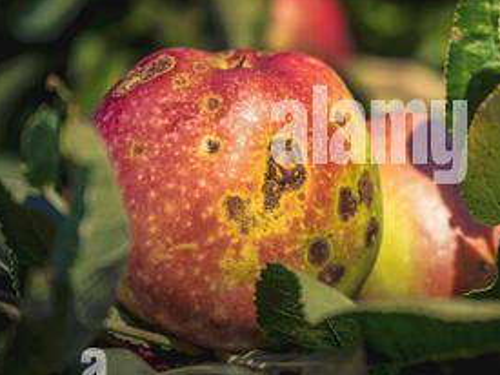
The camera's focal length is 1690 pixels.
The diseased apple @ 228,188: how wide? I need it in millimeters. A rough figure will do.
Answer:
72
